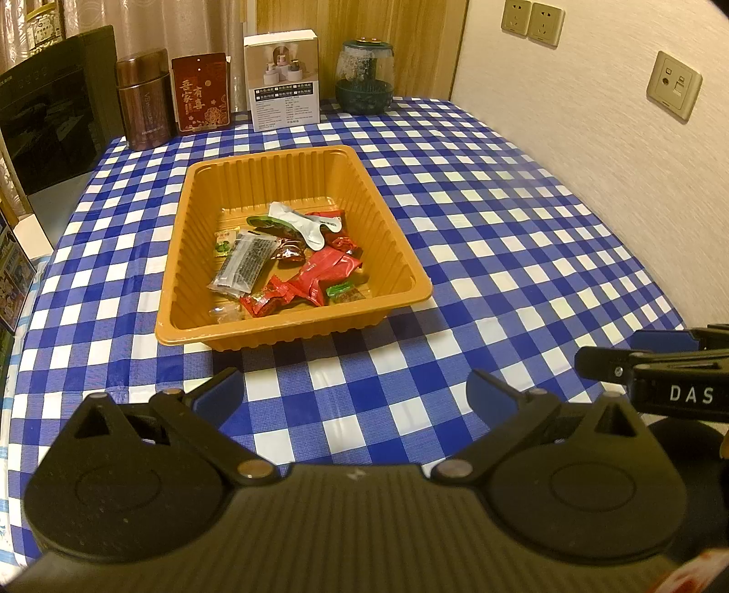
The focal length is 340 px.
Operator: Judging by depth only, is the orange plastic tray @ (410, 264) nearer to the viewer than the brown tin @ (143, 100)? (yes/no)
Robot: Yes
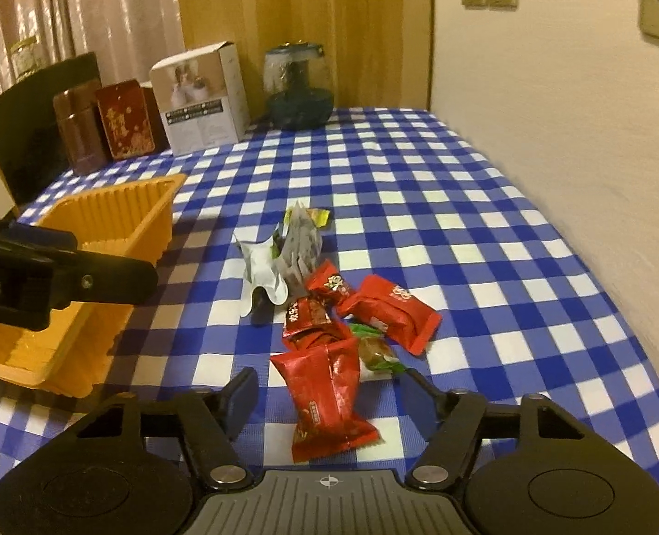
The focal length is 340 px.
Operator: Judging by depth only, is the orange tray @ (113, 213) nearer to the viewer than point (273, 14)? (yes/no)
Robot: Yes
